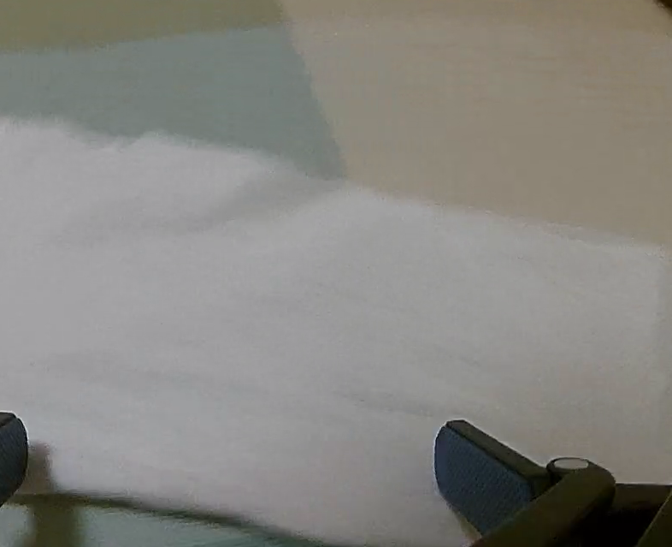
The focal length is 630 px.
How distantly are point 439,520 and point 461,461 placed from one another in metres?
0.03

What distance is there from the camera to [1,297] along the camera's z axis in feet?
0.56

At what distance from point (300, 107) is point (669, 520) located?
216 mm

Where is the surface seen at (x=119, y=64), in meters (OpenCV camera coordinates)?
(-0.094, -0.094, 0.262)

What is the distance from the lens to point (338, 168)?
23.0 centimetres

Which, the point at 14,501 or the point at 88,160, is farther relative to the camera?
the point at 88,160

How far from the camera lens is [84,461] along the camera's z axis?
0.14 m

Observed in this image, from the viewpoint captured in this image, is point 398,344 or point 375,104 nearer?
point 398,344

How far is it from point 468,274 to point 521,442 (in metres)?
0.06

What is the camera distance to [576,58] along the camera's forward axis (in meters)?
0.32

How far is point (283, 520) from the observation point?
14.2cm

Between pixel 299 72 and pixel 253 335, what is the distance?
145 mm

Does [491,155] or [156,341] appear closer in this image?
[156,341]

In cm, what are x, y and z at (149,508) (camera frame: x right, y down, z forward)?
(-4.3, 5.6, 13.9)

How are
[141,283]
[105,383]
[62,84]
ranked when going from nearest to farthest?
[105,383]
[141,283]
[62,84]

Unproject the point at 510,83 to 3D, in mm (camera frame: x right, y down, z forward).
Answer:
(86, -90, 291)

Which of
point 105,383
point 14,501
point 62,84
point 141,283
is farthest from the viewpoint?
point 62,84

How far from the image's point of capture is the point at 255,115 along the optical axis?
247mm

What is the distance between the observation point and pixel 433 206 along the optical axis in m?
0.22

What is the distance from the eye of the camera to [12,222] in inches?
7.49

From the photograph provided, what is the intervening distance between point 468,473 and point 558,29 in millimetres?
310

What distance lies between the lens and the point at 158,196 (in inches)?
8.09
